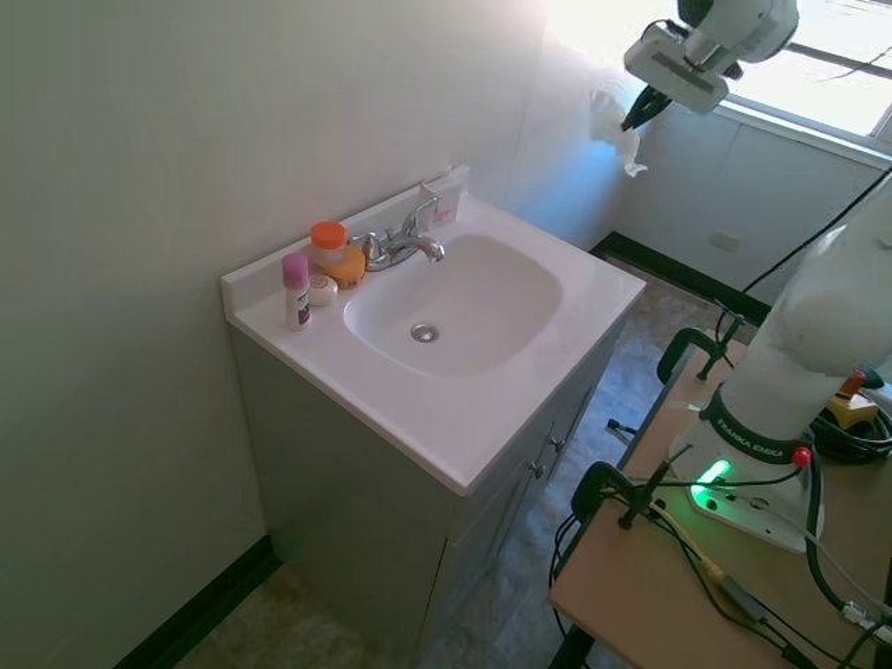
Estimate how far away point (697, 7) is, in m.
0.76
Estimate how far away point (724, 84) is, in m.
0.94
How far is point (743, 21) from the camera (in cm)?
75.7
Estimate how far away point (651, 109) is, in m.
1.00
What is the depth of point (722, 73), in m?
0.92
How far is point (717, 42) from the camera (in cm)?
80.3
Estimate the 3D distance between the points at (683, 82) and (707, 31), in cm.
16.4
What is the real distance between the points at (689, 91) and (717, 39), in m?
0.17
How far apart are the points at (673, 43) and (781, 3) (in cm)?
17.2
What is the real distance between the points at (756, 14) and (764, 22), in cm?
1.7
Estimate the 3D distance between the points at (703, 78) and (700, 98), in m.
0.04
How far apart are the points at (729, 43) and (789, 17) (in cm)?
7.6
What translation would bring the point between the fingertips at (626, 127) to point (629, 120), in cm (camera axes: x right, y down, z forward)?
-0.2, -0.5, -2.3
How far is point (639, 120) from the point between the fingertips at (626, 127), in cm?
3.1
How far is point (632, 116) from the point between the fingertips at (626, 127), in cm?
3.2
